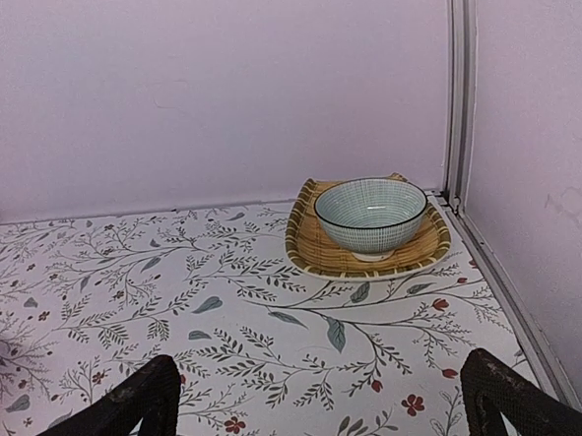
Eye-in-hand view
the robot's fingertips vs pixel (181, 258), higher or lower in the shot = lower
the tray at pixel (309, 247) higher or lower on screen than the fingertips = higher
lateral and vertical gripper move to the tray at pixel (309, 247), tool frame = 0.8 cm to the left, 10.3 cm down
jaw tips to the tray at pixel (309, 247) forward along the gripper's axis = 23.1 cm
